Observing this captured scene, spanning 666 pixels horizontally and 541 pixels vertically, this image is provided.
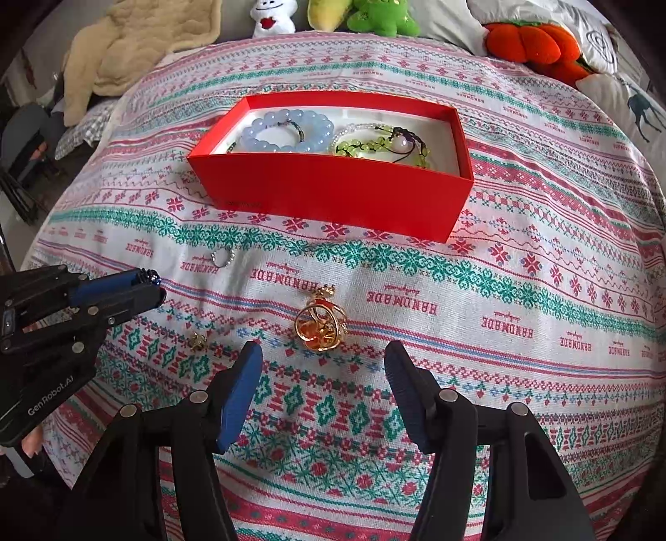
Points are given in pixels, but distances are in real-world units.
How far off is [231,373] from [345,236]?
0.112 meters

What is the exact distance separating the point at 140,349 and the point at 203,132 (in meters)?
0.236

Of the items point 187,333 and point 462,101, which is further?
point 462,101

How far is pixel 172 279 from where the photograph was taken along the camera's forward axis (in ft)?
0.540

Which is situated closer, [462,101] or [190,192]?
[190,192]

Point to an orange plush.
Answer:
[537,45]

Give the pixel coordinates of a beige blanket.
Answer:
(137, 50)

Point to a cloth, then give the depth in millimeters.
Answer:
(499, 291), 134 millimeters

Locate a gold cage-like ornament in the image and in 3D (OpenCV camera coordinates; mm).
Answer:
[320, 325], at (-3, 23, 129)

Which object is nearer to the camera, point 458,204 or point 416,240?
point 458,204

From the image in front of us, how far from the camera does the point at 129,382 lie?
12.4 centimetres

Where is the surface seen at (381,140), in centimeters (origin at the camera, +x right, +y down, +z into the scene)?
(3.8, -9.6, 15.3)

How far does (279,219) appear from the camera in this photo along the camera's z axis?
179 mm

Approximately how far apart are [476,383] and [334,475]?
8.9cm

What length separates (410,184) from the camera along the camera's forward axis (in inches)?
4.82

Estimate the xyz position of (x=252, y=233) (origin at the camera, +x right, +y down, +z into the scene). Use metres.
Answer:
(-0.049, -0.032, 0.165)

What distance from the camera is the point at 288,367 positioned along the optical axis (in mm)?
132

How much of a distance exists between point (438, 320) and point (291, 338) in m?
0.083

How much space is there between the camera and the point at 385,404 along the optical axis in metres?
0.113

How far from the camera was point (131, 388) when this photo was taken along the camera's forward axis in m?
0.121

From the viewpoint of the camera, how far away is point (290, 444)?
10.4 centimetres
